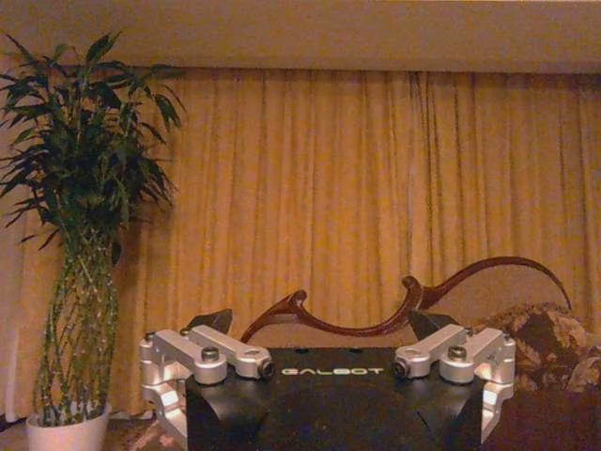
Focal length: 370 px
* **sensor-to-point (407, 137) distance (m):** 2.47
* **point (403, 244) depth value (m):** 2.40
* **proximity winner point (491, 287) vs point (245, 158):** point (491, 287)
